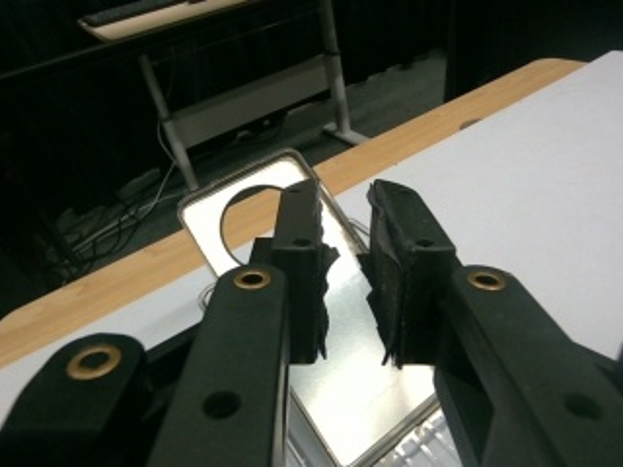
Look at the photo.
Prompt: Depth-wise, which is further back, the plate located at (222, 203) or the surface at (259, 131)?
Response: the surface at (259, 131)

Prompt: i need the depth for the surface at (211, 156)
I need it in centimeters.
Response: about 208.5 cm

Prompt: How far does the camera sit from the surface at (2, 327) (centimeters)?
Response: about 37.7 cm

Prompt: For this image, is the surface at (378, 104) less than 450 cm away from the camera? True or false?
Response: true

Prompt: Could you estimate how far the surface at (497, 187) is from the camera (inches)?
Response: about 14.8 in

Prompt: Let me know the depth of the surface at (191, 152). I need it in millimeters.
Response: about 2035 mm

